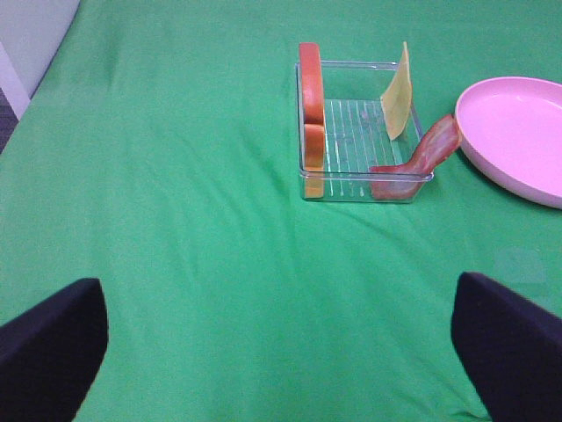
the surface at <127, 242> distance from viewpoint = 16.3 inches
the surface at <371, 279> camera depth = 15.7 inches
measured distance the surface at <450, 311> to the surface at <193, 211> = 10.2 inches
